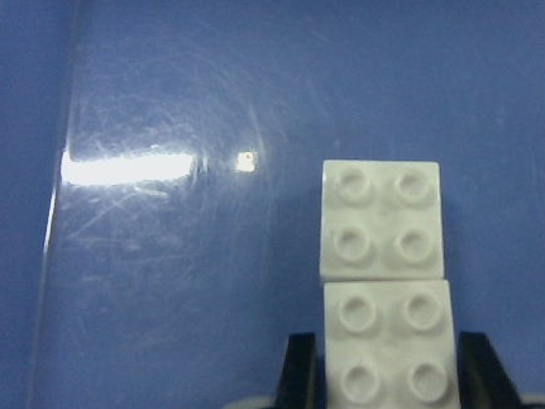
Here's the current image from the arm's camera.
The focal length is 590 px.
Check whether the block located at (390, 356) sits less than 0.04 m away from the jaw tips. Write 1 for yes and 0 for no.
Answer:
1
